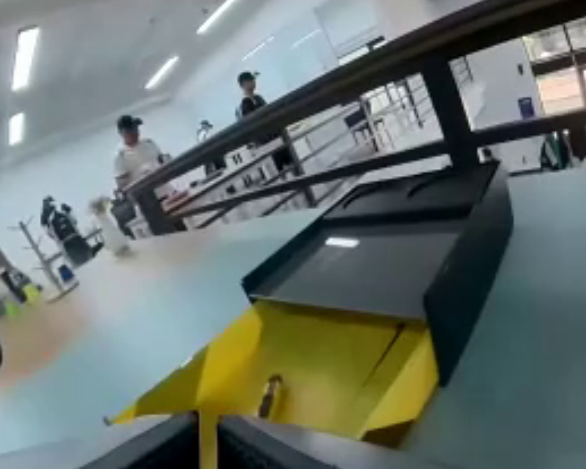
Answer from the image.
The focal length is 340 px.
the spot at (415,313) further than 12 cm from cam
yes
The box @ (385,257) is how far from the camera? [cm] Leave out the unit.
32.0
Estimate the camera's range to the small yellow bar @ (265,386). [cm] Leave out the unit.
28.2
I'm trying to tell which is farther from the camera, the spot at (322,198) or the spot at (408,447).
spot at (322,198)
